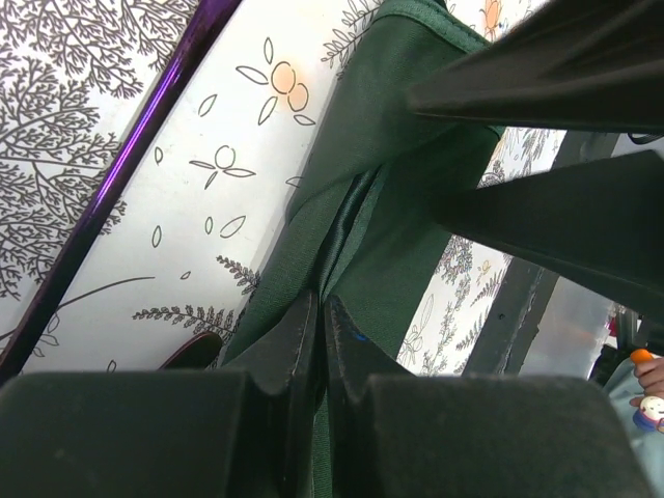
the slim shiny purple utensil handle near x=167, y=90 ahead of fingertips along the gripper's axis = 1.4 centimetres.
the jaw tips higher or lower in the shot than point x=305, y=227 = Lower.
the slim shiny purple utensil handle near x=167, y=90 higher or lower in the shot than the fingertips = Higher.
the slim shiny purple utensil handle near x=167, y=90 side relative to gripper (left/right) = Left.
